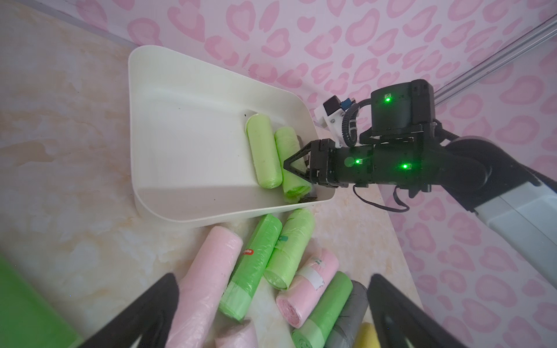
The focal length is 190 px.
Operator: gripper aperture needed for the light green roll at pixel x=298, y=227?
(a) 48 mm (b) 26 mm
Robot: (a)
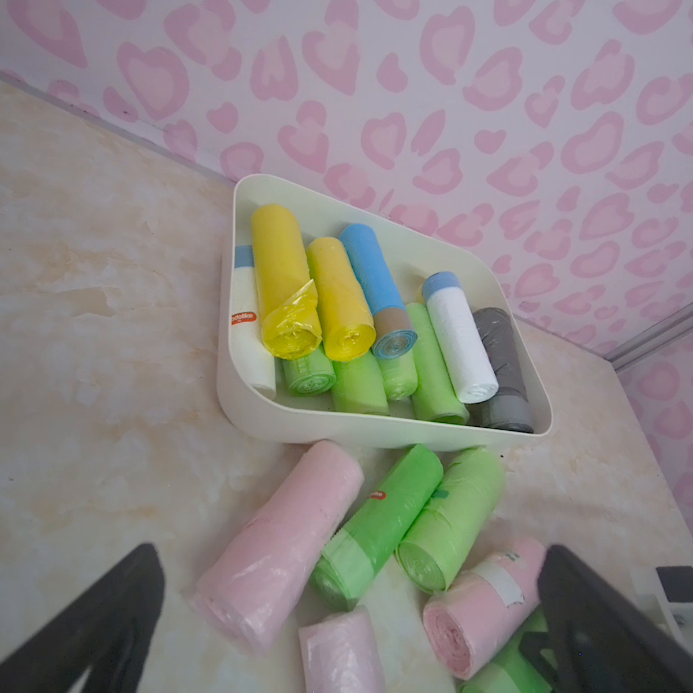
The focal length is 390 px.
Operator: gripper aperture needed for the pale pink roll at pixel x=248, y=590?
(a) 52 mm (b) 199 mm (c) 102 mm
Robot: (a)
